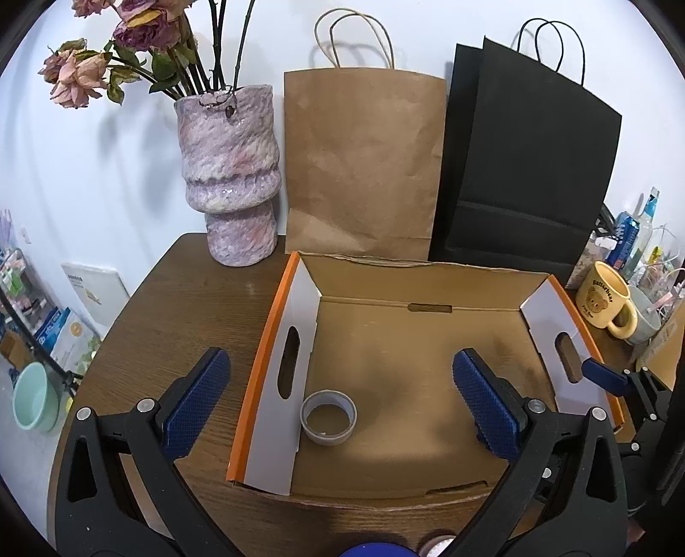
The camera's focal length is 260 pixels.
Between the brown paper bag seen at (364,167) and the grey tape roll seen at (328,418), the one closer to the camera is the grey tape roll.
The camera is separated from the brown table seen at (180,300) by 12 inches.
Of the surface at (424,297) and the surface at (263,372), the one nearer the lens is the surface at (263,372).
